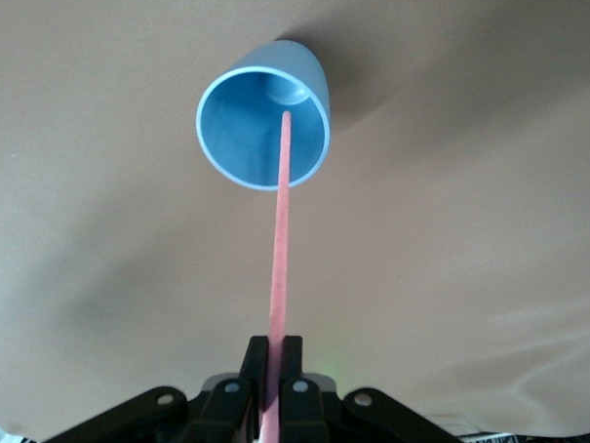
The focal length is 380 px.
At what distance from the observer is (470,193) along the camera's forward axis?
0.344m

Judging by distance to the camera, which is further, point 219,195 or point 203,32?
point 219,195

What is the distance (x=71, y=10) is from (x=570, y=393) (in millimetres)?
737

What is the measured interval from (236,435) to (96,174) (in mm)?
363

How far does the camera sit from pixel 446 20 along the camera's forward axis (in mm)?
260

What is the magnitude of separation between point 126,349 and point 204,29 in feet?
1.689

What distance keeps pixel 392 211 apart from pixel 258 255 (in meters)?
0.158

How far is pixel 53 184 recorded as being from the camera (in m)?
0.403

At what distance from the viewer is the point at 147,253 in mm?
452

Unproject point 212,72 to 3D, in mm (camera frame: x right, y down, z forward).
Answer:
(-67, -120, 306)

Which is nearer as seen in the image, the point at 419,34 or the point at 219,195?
the point at 419,34

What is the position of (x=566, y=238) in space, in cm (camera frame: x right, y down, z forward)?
(26.6, 1.7, 36.1)

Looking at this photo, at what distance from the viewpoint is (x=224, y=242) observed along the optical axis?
0.425m

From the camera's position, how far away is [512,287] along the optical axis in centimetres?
41.2

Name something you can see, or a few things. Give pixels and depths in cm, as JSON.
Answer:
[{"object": "chopstick", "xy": [281, 240], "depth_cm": 19.0}]

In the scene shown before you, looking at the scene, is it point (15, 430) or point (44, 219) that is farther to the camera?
point (15, 430)

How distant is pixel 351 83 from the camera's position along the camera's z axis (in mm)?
297

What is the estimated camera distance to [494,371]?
0.514 metres
